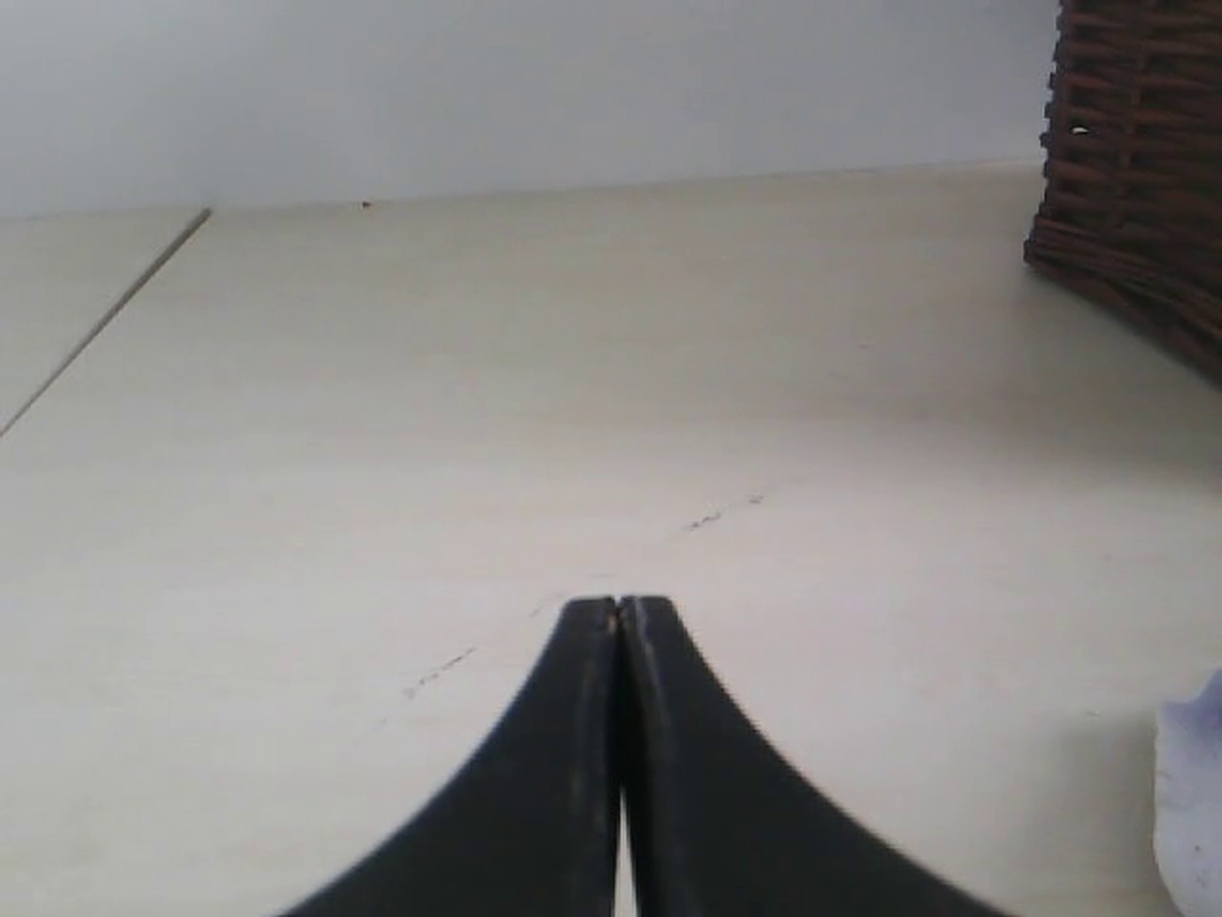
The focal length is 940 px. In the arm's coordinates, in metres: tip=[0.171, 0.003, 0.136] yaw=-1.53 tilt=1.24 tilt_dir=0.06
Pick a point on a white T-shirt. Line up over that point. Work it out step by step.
White T-shirt: pixel (1198, 791)
Going straight down, the gripper lands: below the image
Offset right in the image ≈ 0.153 m
Offset up in the image ≈ 0.065 m
Image right, in the arm's axes = (cos(yaw), sin(yaw)) = (cos(-1.53), sin(-1.53)) = (0.041, -0.999)
Image up, in the arm's axes = (-sin(yaw), cos(yaw)) = (0.999, 0.041)
Move = offset right × image right + offset up × image up = 0.153 × (0.041, -0.999) + 0.065 × (0.999, 0.041) = (0.071, -0.150) m
New position = tip + move = (0.171, 0.003) + (0.071, -0.150) = (0.242, -0.147) m
Length of the move = √(0.071² + (-0.150)²) = 0.166 m
Lined up to begin with (within 0.02 m)? 0.166 ≥ 0.02, so no
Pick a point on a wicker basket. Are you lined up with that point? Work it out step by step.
Wicker basket: pixel (1146, 191)
Going straight down, the gripper lands: below the image
Offset right in the image ≈ 0.234 m
Offset up in the image ≈ 0.319 m
Image right, in the arm's axes = (cos(yaw), sin(yaw)) = (cos(-1.53), sin(-1.53)) = (0.041, -0.999)
Image up, in the arm's axes = (-sin(yaw), cos(yaw)) = (0.999, 0.041)
Move = offset right × image right + offset up × image up = 0.234 × (0.041, -0.999) + 0.319 × (0.999, 0.041) = (0.328, -0.221) m
New position = tip + move = (0.171, 0.003) + (0.328, -0.221) = (0.499, -0.218) m
Length of the move = √(0.328² + (-0.221)²) = 0.396 m
Lined up (within 0.02 m)? 0.396 ≥ 0.02, so no
